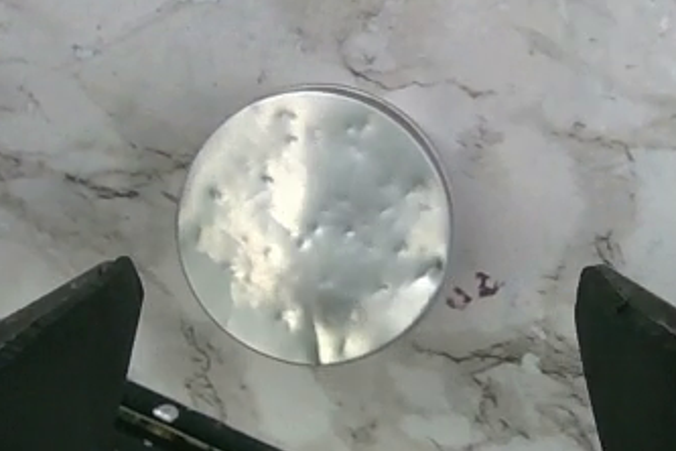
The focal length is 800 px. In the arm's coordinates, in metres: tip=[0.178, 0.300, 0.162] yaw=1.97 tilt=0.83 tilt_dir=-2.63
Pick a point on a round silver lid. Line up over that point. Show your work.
Round silver lid: pixel (313, 214)
Going straight down, the gripper lands at: (403, 237)
Offset right in the image ≈ -0.026 m
Offset up in the image ≈ 0.007 m
Image right, in the arm's axes = (cos(yaw), sin(yaw)) = (cos(1.97), sin(1.97)) = (-0.389, 0.921)
Image up, in the arm's axes = (-sin(yaw), cos(yaw)) = (-0.921, -0.389)
Move = offset right * image right + offset up * image up = -0.026 * (-0.389, 0.921) + 0.007 * (-0.921, -0.389) = (0.004, -0.027) m
Target = tip + move = (0.178, 0.300) + (0.004, -0.027) = (0.182, 0.273) m
Distance to move = sqrt(0.004^2 + (-0.027)^2) = 0.027 m
Lined up before the move (within 0.02 m)? 0.027 >= 0.02, so no
